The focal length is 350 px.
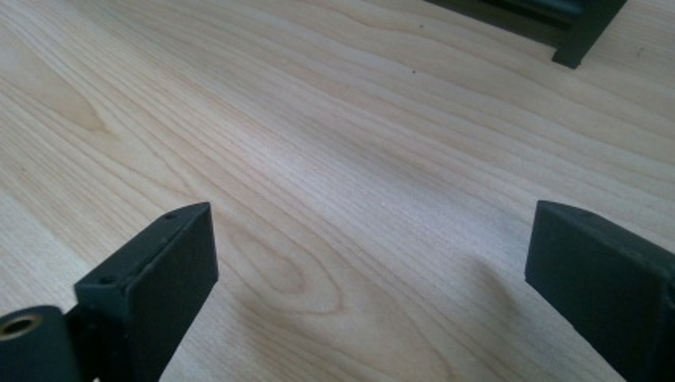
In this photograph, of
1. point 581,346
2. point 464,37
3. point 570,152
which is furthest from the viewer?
point 464,37

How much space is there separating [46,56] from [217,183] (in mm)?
114

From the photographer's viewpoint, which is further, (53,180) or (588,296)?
(53,180)

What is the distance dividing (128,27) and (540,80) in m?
0.188

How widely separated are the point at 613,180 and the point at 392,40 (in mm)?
101

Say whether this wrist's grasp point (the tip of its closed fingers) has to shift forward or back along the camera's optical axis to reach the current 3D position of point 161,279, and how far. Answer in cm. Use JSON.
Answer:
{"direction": "back", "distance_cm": 4.6}

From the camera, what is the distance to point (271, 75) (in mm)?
147

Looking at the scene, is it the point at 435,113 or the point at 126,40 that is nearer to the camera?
the point at 435,113

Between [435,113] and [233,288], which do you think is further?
[435,113]

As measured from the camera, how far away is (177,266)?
7.2 cm

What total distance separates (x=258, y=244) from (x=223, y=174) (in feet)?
0.102

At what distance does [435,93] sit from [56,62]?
17.0cm

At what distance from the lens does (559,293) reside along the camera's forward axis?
7.9cm

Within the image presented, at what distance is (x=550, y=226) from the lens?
0.268 feet

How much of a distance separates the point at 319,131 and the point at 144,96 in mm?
78

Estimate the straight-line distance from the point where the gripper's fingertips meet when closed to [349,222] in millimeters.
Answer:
7

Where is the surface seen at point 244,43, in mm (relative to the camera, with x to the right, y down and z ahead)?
(-42, -67, 156)

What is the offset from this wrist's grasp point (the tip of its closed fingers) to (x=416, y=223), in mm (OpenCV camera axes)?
(18, 2, 3)

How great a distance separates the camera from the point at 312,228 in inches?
4.60

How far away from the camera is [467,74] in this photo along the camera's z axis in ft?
0.465

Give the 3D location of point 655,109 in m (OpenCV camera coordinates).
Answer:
(0.121, -0.031, 0.130)

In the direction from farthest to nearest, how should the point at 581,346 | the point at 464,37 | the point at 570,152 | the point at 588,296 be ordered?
the point at 464,37, the point at 570,152, the point at 581,346, the point at 588,296

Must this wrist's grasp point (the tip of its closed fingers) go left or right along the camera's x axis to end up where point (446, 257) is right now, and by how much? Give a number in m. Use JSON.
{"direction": "right", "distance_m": 0.026}

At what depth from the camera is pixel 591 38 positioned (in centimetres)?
12.8

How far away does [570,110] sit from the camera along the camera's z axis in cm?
13.2

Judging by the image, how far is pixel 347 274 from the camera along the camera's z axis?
109 mm

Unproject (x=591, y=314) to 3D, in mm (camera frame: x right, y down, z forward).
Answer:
(53, 25, 71)
